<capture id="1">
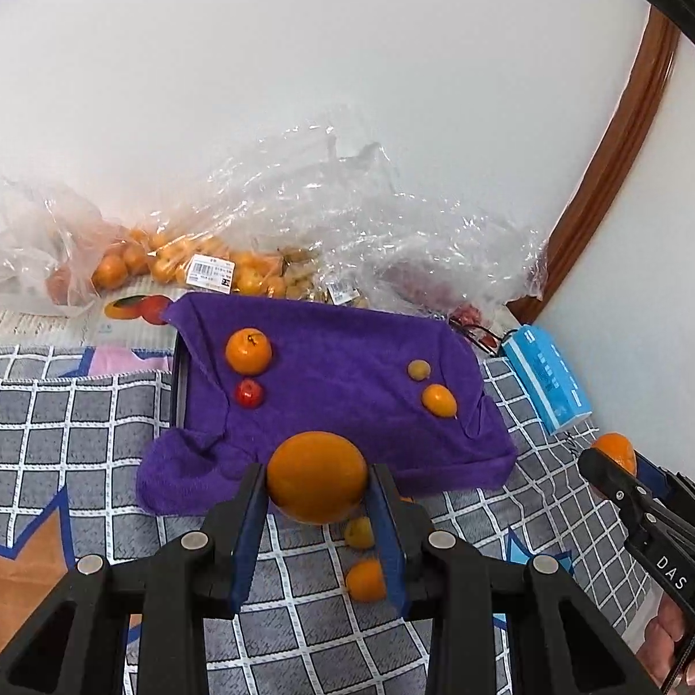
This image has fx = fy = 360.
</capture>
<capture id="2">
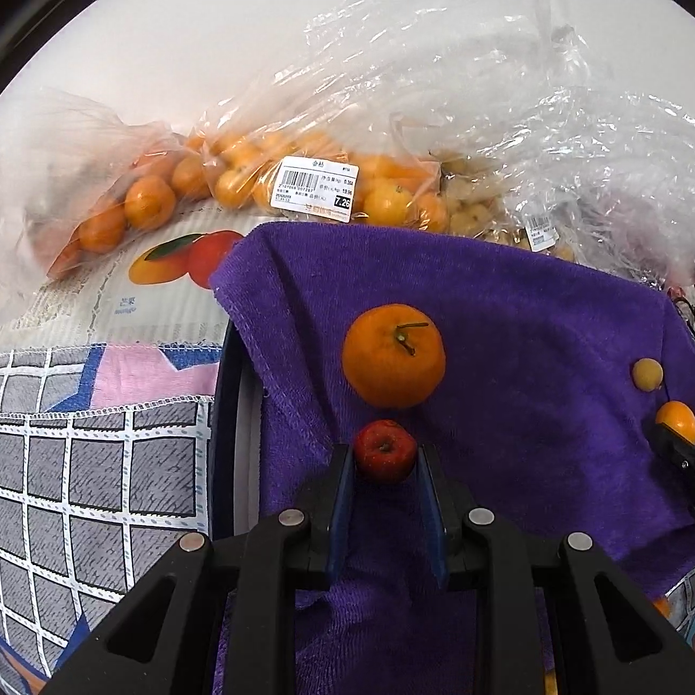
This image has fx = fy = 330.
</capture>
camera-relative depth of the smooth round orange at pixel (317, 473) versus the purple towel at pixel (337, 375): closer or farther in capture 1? closer
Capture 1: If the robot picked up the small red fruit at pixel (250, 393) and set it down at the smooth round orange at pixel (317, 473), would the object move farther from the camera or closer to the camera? closer
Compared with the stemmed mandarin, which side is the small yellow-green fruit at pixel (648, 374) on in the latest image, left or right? right
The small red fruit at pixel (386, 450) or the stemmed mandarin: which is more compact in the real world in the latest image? the small red fruit
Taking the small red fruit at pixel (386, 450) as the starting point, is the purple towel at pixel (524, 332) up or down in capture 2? up
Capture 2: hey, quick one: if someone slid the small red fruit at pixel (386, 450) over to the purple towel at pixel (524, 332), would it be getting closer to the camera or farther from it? farther
